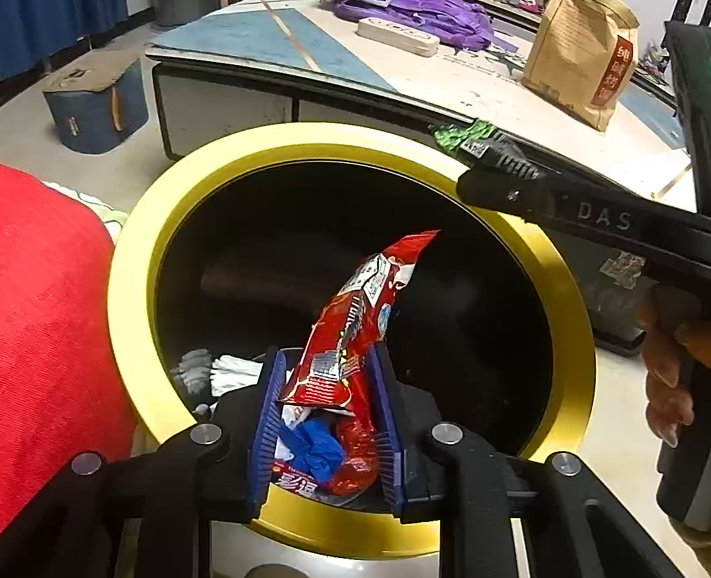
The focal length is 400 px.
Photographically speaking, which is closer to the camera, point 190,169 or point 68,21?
point 190,169

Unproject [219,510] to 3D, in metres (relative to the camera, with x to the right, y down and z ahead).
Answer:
(-0.024, 0.042, 0.063)

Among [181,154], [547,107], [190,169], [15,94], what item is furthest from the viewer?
[15,94]

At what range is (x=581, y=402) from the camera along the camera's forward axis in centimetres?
18.2

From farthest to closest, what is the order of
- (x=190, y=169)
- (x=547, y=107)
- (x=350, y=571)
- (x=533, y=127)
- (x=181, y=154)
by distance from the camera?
(x=181, y=154)
(x=547, y=107)
(x=533, y=127)
(x=350, y=571)
(x=190, y=169)

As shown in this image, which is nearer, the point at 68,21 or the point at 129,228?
the point at 129,228

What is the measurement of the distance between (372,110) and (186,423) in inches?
21.14

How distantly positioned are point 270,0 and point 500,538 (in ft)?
3.53

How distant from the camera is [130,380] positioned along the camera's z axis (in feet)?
0.42

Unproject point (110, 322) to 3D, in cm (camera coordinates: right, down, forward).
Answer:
(-9.7, 1.5, 13.6)

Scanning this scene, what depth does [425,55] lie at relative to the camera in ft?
2.08

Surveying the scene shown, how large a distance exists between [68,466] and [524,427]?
21.5cm

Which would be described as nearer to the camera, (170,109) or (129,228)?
(129,228)

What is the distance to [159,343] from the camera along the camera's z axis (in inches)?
6.27

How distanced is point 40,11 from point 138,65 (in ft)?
2.92

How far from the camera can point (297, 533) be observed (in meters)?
0.11

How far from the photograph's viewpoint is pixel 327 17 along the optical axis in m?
0.72

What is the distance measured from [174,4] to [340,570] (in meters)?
2.38

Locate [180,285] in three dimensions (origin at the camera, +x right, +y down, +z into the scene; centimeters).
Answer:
(-9.9, -0.1, 21.0)

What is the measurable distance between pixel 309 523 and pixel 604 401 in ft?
2.92

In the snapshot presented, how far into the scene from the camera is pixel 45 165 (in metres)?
0.92

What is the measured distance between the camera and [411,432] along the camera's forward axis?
8.1 cm

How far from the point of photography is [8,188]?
0.12 m
